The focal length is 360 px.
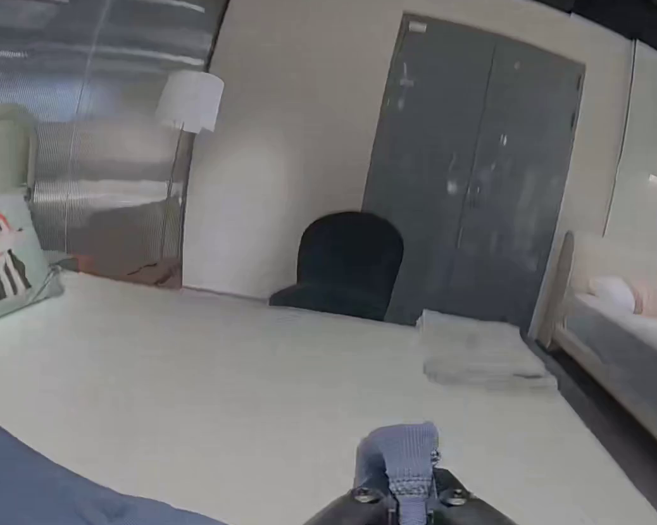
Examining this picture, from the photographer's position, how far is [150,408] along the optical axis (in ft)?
1.68

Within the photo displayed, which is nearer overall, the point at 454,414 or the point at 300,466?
the point at 300,466

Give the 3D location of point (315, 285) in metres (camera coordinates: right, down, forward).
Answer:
(-0.057, 0.098, 1.567)

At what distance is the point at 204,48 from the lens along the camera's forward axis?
2.37 meters

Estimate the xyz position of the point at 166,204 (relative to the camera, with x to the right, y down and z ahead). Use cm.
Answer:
(-114.0, -42.0, 239.0)

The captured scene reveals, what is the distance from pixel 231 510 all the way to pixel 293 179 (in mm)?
2330

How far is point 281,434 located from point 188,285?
243.8 centimetres

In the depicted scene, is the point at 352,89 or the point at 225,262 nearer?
the point at 352,89

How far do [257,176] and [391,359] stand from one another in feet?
6.68

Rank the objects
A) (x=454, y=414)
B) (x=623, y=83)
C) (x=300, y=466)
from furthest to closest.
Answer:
1. (x=623, y=83)
2. (x=454, y=414)
3. (x=300, y=466)

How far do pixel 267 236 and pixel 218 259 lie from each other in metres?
0.42

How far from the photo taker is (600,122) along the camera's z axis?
2.09 m

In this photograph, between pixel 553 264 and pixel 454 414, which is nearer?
pixel 454 414

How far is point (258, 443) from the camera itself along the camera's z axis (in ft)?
1.52

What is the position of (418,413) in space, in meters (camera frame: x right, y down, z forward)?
(0.147, 0.259, 0.563)

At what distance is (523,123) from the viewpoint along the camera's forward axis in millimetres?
2216

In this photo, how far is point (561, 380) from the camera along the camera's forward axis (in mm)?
1802

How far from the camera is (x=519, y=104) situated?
2197 millimetres

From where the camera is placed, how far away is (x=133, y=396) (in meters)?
0.53

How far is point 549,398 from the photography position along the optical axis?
0.62 m

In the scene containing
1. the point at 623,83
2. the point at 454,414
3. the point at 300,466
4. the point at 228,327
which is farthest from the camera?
the point at 623,83

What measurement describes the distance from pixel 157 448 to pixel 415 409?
425 millimetres

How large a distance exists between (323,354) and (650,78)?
3.31 meters
